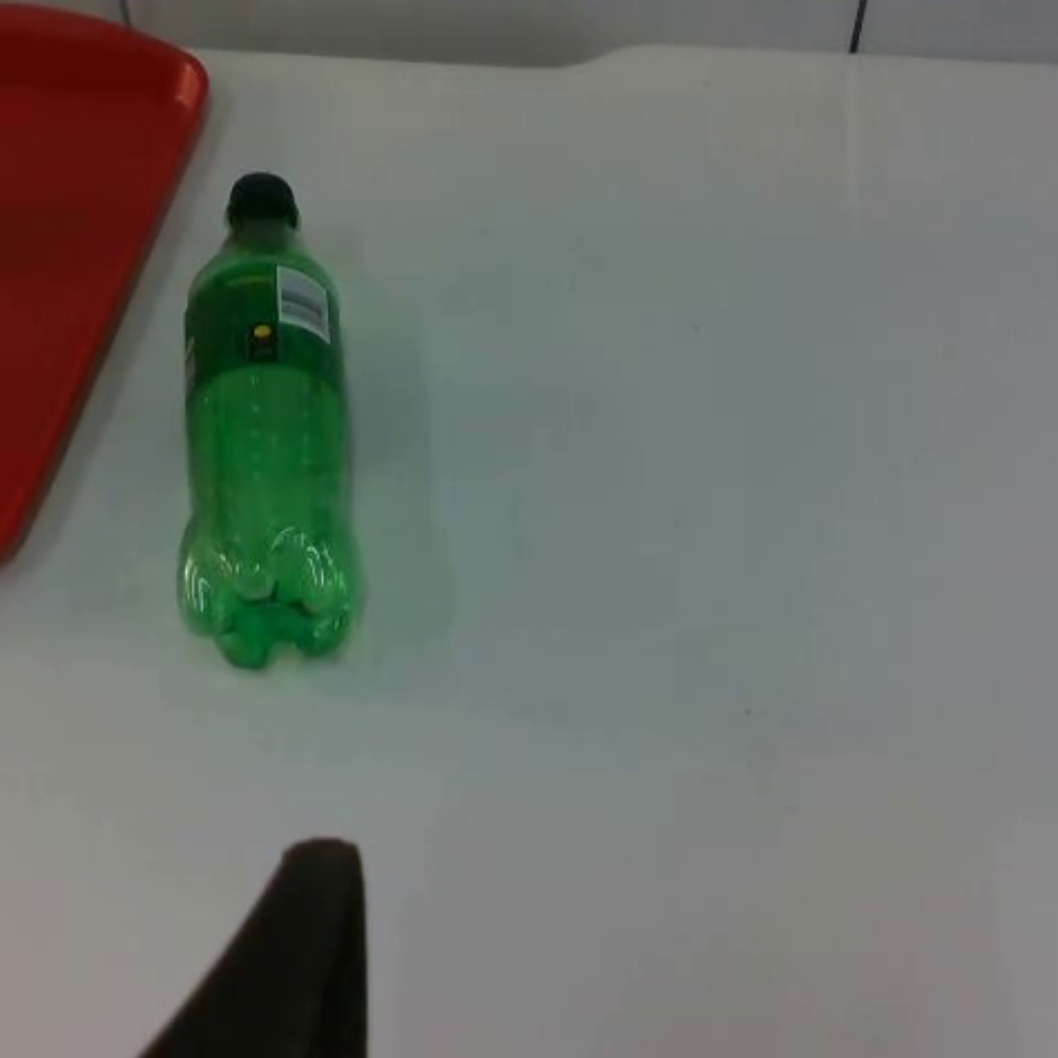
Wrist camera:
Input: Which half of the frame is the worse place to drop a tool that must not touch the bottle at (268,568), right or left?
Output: left
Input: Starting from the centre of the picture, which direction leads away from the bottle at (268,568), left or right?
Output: right
